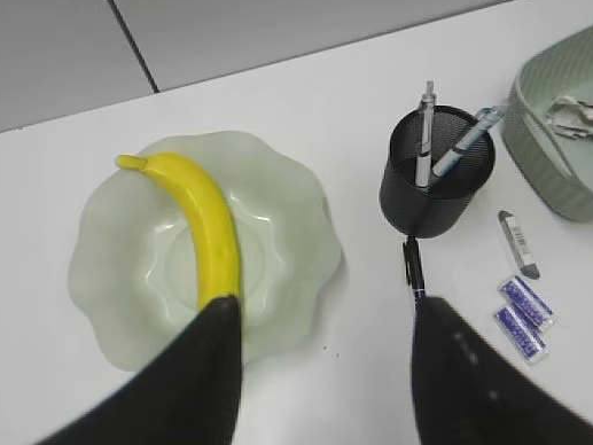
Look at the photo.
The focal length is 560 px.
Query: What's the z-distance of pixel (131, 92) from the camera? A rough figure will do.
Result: 57 cm
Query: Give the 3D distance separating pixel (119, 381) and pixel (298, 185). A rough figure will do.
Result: 22 cm
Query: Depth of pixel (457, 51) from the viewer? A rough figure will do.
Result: 58 cm
